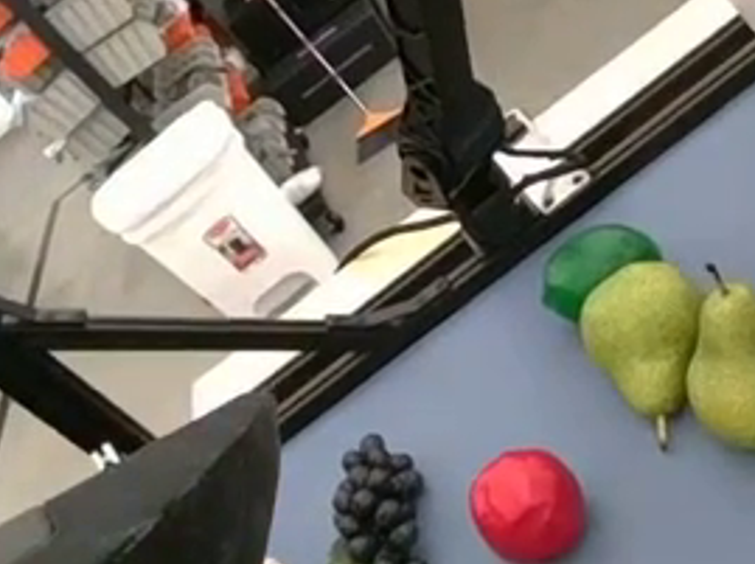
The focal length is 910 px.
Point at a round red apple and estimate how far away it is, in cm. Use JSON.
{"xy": [526, 500], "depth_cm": 52.0}
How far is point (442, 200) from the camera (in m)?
0.728
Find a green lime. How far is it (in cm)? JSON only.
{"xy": [607, 248], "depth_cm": 62.3}
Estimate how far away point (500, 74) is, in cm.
302.2
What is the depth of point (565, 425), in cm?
60.9
